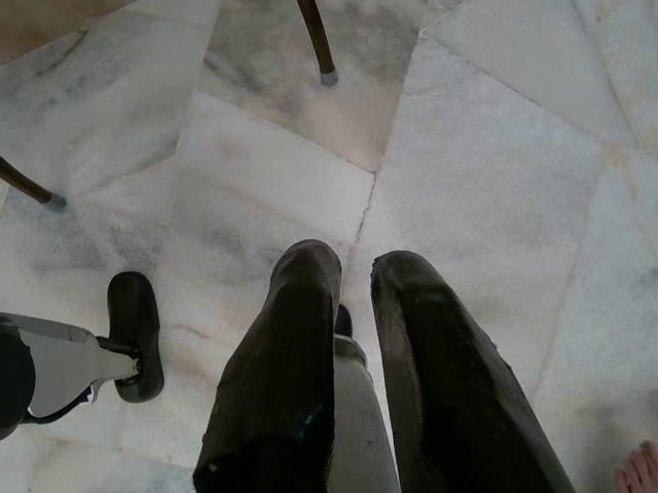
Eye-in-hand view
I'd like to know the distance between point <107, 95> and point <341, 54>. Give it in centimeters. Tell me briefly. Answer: approx 38.5 centimetres
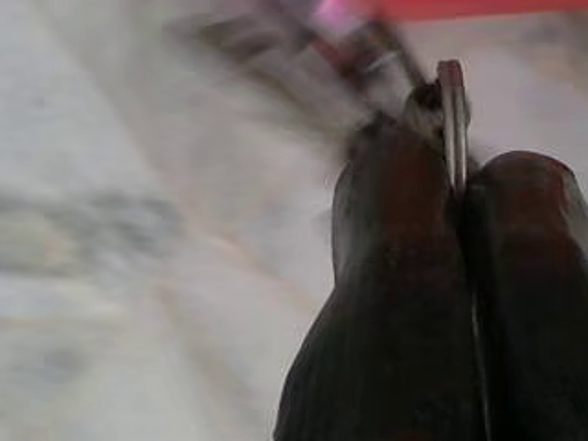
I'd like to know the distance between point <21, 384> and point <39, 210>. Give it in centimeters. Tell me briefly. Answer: approx 16.8 centimetres
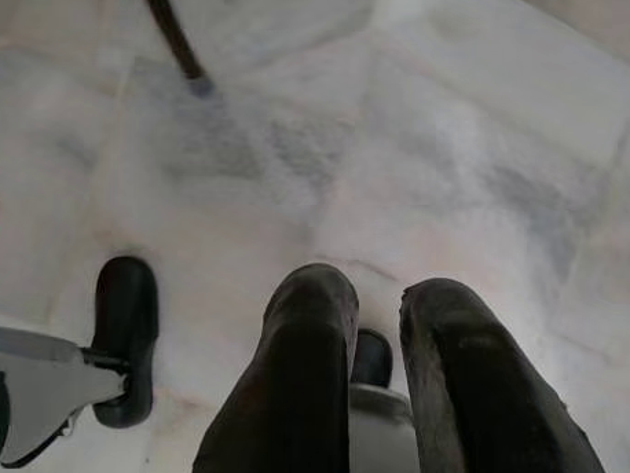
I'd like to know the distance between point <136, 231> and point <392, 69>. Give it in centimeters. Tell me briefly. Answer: approx 35.8 centimetres
